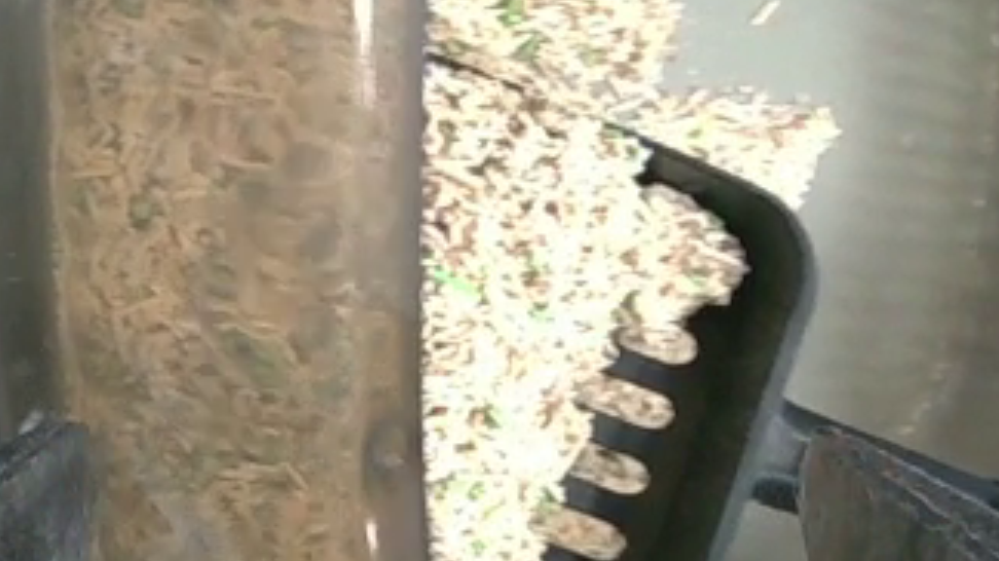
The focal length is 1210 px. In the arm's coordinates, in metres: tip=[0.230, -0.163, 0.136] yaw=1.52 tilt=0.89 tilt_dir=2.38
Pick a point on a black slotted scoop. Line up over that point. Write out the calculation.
Black slotted scoop: at (686, 393)
Spot straight below the gripper: (446, 458)
Gap right in the image ≈ 0.111 m
Gap up in the image ≈ -0.027 m (measured parallel to the ground, though from here the point appears above the landing spot)
Image right, in the arm's axes = (cos(yaw), sin(yaw)) = (cos(1.52), sin(1.52)) = (0.051, 0.999)
Image up, in the arm's axes = (-sin(yaw), cos(yaw)) = (-0.999, 0.051)
Move = gap right * image right + gap up * image up = 0.111 * (0.051, 0.999) + (-0.027) * (-0.999, 0.051) = (0.033, 0.110) m
Goal = tip + move = (0.230, -0.163) + (0.033, 0.110) = (0.263, -0.053) m
Distance to move = sqrt(0.033^2 + 0.110^2) = 0.115 m
Lined up to begin with (within 0.02 m)? 0.115 >= 0.02, so no
